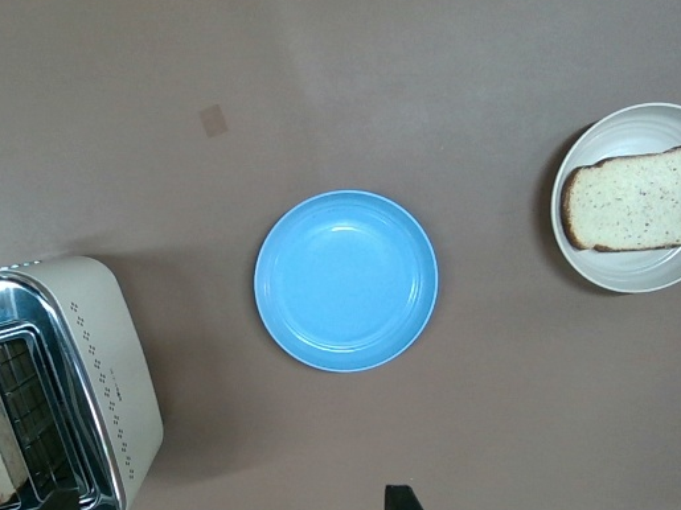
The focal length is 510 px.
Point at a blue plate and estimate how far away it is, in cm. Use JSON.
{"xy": [345, 267], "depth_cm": 56.5}
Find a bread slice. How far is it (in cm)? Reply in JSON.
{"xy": [624, 204], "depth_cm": 54.7}
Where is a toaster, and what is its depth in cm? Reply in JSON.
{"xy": [40, 333], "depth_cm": 40.4}
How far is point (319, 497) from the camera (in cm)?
62.1
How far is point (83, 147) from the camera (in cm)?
55.3
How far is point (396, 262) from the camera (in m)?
0.562
